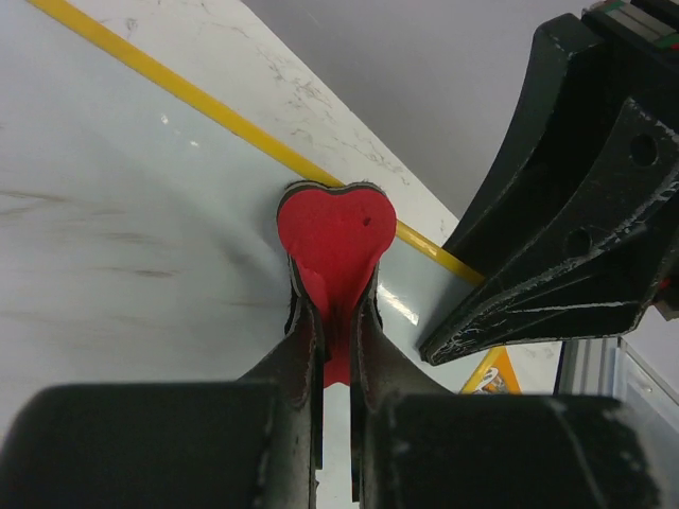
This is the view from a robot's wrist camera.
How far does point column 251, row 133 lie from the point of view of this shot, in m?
0.130
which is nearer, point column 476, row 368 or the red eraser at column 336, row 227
red eraser at column 336, row 227
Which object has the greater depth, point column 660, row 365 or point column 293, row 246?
point column 660, row 365
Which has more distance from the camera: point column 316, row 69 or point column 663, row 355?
point column 663, row 355
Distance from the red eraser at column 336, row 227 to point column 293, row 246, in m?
0.014
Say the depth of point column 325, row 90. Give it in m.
0.404
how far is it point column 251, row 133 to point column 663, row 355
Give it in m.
0.621
